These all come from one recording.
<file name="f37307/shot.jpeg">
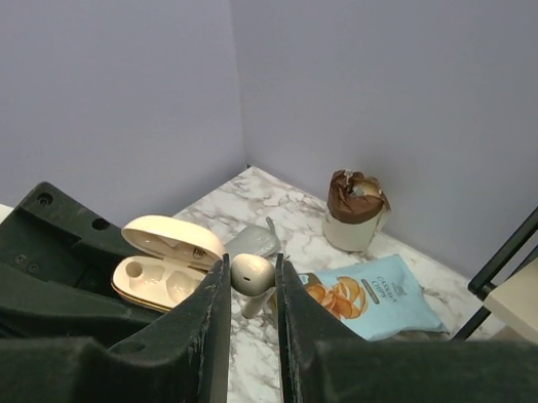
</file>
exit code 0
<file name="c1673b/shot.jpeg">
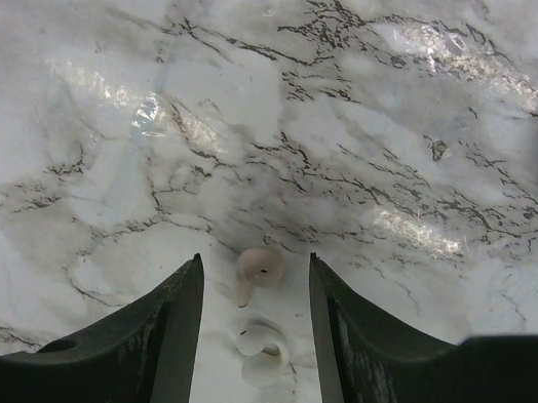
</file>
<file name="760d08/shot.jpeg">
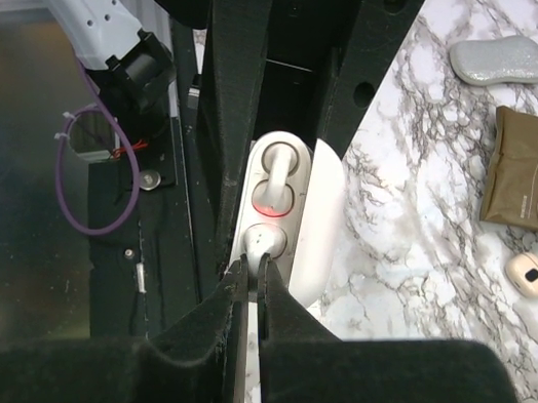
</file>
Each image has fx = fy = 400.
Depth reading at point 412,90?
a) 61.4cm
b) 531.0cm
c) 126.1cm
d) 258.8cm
a
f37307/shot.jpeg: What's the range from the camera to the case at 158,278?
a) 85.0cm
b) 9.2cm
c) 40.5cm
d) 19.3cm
d
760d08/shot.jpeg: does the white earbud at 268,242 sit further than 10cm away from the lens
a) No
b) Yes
b
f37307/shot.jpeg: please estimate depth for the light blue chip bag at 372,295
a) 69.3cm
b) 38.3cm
a
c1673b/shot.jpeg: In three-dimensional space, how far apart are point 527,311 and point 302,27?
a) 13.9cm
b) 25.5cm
a
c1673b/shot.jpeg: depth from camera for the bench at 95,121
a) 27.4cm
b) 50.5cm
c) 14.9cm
c
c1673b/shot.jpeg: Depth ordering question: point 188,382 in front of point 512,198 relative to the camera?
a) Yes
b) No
a
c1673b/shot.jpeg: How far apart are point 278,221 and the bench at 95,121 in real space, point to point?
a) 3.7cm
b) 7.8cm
b
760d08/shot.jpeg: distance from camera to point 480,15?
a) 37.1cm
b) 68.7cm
b
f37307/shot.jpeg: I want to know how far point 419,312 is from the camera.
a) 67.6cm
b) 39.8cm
a
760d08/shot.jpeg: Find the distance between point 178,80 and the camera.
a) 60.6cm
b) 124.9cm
a
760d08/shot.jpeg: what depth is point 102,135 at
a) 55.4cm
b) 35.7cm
a
